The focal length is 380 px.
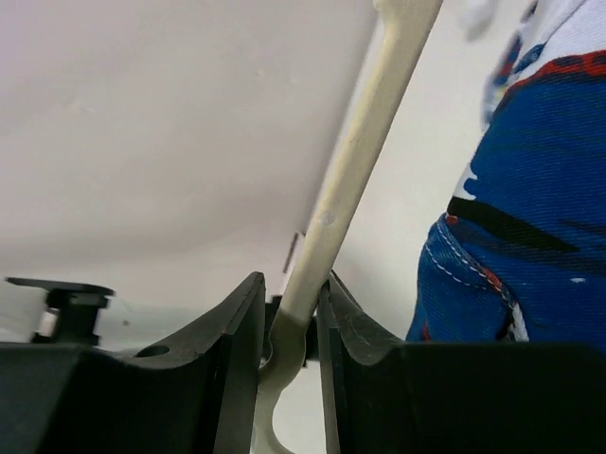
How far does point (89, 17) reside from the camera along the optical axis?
0.56 m

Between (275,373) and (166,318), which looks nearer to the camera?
(275,373)

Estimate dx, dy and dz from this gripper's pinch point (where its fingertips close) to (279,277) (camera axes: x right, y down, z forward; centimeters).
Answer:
(-4.9, 8.4, 65.9)

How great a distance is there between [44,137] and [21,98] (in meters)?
0.06

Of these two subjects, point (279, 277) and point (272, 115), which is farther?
point (279, 277)

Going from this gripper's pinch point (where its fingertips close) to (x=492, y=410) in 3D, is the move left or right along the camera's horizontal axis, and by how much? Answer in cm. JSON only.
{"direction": "right", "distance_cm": 2.0}

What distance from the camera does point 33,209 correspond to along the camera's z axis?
62.2cm

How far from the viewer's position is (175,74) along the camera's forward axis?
616 mm

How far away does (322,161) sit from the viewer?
73.6 cm

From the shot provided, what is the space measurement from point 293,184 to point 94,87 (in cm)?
37.2

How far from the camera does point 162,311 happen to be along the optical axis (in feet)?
1.57

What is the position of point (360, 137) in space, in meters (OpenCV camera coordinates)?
(0.017, -0.028, 0.113)

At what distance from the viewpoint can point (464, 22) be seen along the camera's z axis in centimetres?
43.7

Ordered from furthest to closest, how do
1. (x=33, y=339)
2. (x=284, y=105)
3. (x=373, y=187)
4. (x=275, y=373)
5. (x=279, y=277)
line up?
(x=279, y=277), (x=284, y=105), (x=373, y=187), (x=33, y=339), (x=275, y=373)

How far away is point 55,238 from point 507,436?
768 millimetres

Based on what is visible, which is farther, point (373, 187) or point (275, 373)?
point (373, 187)

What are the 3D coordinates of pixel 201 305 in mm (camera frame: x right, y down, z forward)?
(-217, 158, 781)

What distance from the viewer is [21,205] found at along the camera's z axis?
2.011ft

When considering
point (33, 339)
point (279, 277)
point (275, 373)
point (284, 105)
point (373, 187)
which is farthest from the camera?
point (279, 277)

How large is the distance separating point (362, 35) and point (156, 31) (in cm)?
35.0

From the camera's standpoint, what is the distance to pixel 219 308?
0.10m

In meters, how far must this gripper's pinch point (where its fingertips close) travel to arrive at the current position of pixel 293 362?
0.03

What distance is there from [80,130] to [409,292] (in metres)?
0.57

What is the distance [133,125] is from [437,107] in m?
0.48

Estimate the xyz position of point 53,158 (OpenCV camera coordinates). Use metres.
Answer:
(-0.411, -0.117, 0.605)

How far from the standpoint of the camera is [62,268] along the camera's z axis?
67.2cm

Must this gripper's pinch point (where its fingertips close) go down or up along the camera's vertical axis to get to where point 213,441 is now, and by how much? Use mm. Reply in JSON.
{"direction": "down", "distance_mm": 20}
